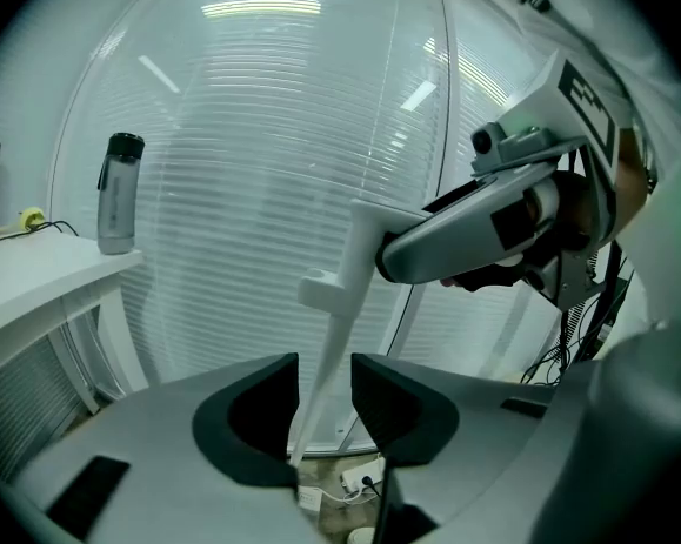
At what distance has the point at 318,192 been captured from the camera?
12.42 inches

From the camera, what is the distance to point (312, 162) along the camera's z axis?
0.30 m

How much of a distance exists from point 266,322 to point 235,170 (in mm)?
320

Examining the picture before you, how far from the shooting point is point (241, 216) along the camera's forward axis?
30.2 centimetres

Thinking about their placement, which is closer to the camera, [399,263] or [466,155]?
[399,263]

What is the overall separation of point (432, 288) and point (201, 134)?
0.62 meters

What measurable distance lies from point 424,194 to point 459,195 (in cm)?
27.8

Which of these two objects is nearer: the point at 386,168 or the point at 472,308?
the point at 386,168

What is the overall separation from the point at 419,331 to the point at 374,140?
481 mm

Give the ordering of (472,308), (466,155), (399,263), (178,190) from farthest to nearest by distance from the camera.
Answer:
(472,308)
(466,155)
(178,190)
(399,263)

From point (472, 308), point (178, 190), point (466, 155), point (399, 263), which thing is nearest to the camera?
point (399, 263)

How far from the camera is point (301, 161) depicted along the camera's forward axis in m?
0.29

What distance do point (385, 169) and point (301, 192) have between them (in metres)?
0.17

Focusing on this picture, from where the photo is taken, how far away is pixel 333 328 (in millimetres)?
115

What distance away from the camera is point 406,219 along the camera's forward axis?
9.0 centimetres

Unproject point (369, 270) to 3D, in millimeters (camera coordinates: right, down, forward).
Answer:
(17, -1, 102)

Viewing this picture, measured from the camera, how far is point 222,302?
1.115 feet

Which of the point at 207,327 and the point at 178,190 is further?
the point at 207,327

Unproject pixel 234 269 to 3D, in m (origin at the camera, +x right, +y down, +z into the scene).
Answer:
(-0.215, -0.004, 0.327)

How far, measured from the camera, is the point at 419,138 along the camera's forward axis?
1.029 feet

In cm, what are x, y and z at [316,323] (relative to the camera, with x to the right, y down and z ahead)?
(-5.3, 11.7, 39.0)

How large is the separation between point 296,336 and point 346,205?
308 mm

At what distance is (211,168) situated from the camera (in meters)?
0.26
